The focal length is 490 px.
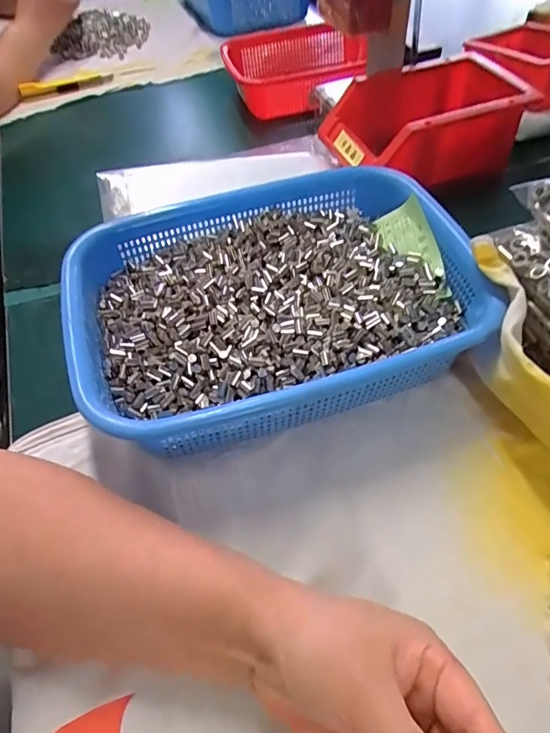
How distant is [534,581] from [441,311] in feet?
0.593

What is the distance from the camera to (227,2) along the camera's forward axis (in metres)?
0.801

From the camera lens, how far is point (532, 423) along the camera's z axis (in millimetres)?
292

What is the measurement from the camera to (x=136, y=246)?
15.78 inches

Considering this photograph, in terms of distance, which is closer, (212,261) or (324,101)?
(212,261)

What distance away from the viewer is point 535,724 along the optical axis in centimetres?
24.5

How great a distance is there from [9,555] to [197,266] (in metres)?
0.235

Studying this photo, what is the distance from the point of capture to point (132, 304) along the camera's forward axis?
0.364 meters

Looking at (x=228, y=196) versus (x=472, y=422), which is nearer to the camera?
(x=472, y=422)

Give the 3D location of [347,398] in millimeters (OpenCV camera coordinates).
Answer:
(49, 22, 331)

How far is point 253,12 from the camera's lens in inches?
31.83

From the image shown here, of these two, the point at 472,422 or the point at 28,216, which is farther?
the point at 28,216

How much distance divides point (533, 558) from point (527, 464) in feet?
0.205

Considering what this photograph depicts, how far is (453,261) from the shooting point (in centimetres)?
37.0

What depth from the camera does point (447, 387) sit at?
0.361 meters

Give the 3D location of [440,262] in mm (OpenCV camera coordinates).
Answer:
(126, -79, 375)

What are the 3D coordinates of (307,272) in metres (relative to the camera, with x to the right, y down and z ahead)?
(0.025, -0.072, 0.378)

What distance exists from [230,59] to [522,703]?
739 mm

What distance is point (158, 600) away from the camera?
0.776 ft

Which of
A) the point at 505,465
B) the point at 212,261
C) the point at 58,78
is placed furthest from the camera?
the point at 58,78

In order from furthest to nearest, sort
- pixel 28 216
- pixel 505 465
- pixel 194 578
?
pixel 28 216 → pixel 505 465 → pixel 194 578

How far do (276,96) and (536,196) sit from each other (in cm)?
40.8

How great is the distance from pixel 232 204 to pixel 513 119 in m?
0.281
